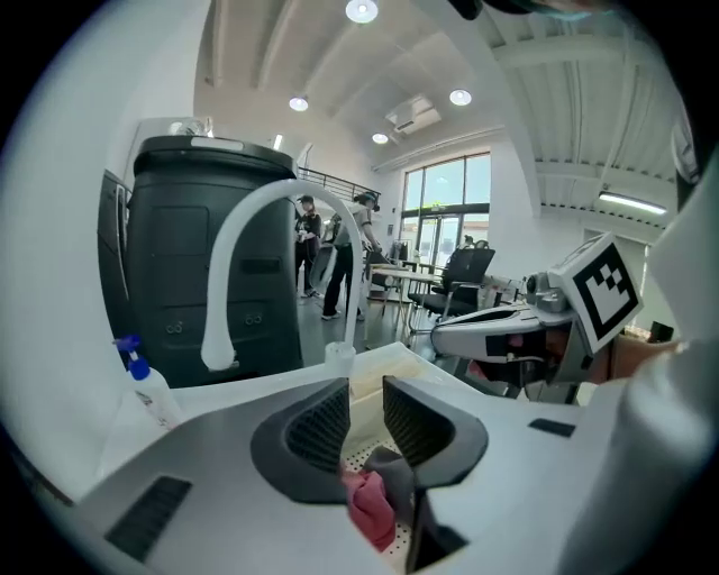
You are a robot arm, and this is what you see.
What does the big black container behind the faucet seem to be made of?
It seems to be made of plastic.
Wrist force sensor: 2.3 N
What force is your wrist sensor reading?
2.3 N
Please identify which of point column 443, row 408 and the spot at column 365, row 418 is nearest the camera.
point column 443, row 408
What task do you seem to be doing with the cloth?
Picking up cloth from a sink
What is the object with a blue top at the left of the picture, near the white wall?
A spray bottle
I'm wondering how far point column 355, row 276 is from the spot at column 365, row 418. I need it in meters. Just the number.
0.29
